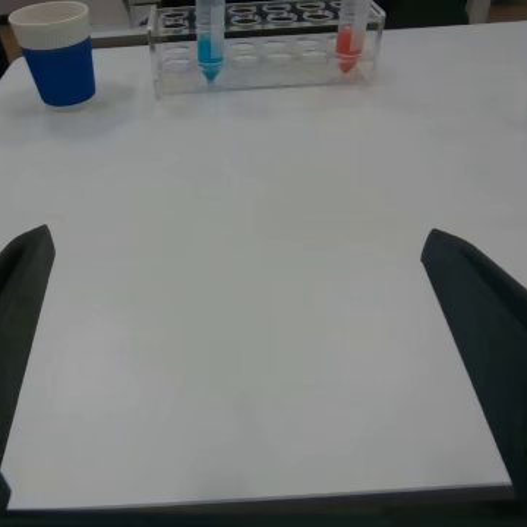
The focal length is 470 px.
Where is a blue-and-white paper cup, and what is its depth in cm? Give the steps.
Pixel: (60, 70)
Edges: (25, 57), (91, 51)
Span in pixels = √((91 - 25)² + (57 - 51)²) = 66 px
Physical span ≈ 6.4 cm
Distance = focal length × physical span / span in pixels = 470 × 6.4 / 66 = 45.6 cm
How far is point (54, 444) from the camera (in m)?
0.23
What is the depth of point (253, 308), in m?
0.29
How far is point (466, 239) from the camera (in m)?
0.33
